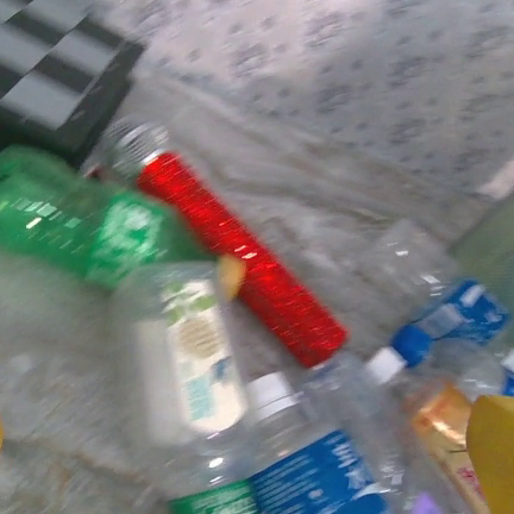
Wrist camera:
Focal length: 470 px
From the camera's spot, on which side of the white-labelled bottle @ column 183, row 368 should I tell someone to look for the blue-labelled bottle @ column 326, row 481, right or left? right
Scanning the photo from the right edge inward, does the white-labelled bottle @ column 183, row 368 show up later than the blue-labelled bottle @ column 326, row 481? yes
